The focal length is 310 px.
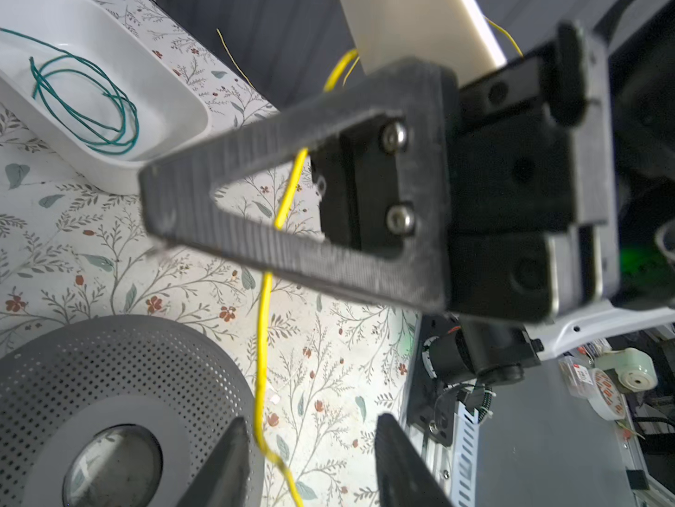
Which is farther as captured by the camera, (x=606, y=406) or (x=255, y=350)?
(x=606, y=406)

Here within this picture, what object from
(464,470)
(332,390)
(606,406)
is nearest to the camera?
(332,390)

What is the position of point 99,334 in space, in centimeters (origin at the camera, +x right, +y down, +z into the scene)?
(-17.4, 5.5, 21.4)

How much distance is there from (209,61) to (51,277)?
1.429 ft

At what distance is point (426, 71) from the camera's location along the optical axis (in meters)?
0.086

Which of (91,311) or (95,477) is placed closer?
(95,477)

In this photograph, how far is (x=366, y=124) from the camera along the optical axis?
0.090 meters

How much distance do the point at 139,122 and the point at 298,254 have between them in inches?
17.27

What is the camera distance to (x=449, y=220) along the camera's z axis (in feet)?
0.299

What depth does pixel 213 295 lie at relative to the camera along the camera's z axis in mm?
345

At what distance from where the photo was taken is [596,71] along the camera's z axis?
78 mm

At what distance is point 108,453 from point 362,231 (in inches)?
11.11

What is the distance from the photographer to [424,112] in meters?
0.086

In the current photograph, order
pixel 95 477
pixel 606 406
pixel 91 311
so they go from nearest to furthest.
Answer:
pixel 95 477 < pixel 91 311 < pixel 606 406

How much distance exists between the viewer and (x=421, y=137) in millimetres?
86

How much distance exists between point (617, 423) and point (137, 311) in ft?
2.952

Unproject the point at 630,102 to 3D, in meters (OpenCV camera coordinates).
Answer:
(0.102, -0.050, 0.119)

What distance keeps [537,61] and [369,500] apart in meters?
0.385

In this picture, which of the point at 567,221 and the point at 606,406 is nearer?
the point at 567,221

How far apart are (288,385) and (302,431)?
4.6 cm

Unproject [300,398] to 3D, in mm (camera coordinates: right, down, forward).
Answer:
(-43, 150, 346)

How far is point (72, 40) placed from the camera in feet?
1.235

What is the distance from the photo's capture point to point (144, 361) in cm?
22.2
